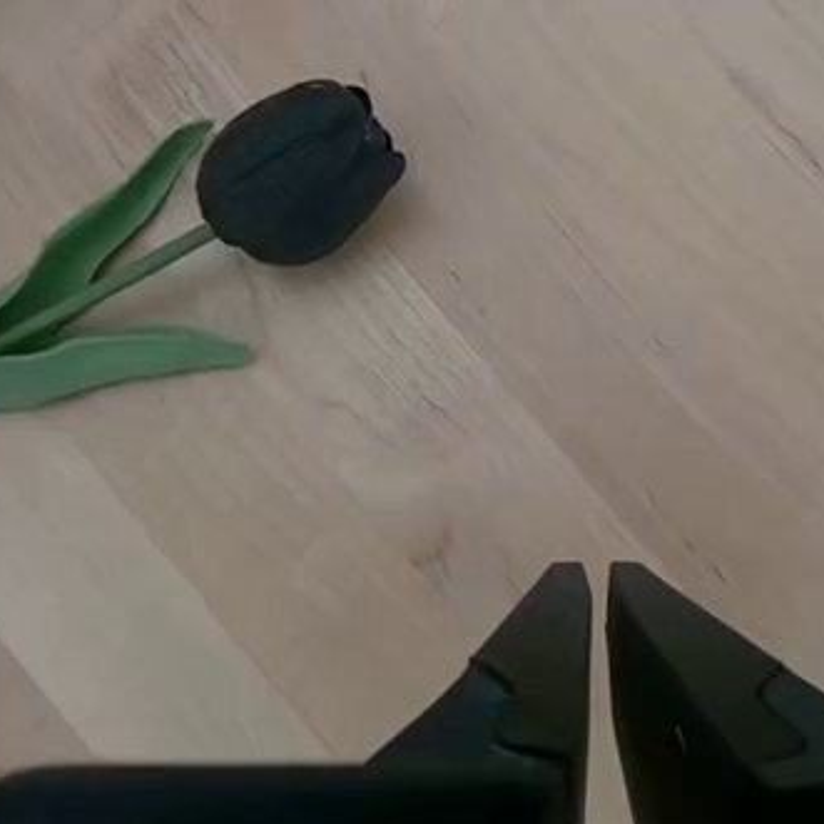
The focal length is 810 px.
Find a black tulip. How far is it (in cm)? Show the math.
Position in the image: (304, 165)
Endpoints: (211, 225), (381, 127)
Apparent span = √((381 - 211)² + (225 - 127)²) = 196 px
Physical span ≈ 4.3 cm
Distance from the camera = focal length · physical span / apparent span = 810 · 4.3 / 196 = 17.8 cm
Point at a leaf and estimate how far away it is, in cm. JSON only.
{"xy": [78, 250], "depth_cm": 19.8}
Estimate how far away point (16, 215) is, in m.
0.204
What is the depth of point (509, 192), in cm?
20.0
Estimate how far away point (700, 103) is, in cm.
19.9
